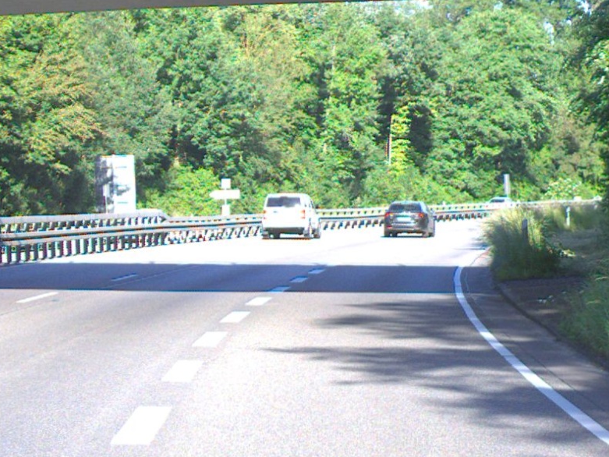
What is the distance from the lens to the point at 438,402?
67.5ft

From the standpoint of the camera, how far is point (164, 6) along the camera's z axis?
157 ft

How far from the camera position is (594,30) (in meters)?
69.5

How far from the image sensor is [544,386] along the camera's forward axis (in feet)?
73.9

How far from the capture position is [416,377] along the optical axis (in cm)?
2355

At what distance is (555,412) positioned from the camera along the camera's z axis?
19.9 metres

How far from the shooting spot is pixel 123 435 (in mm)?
17607

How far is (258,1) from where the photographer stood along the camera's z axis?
47.7 meters
